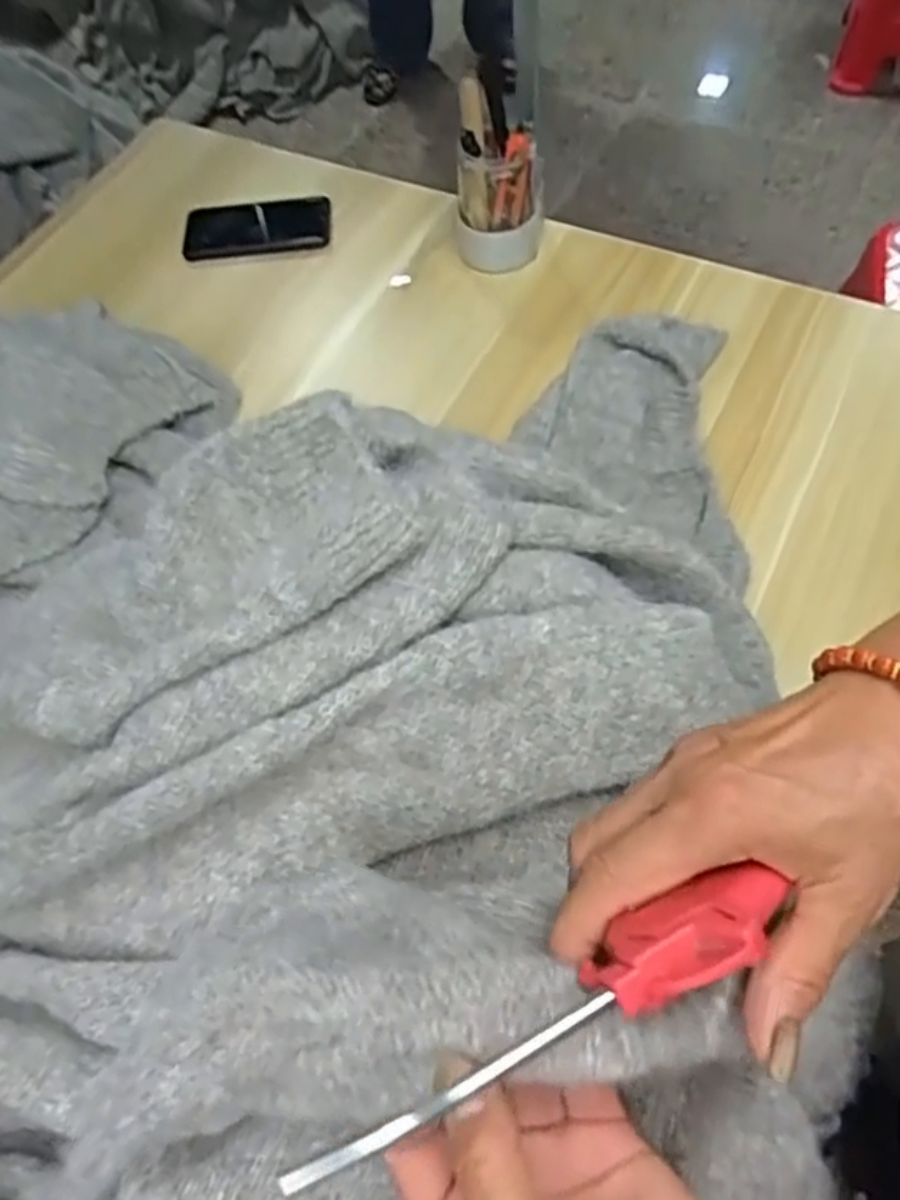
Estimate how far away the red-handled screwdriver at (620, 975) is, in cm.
25.2
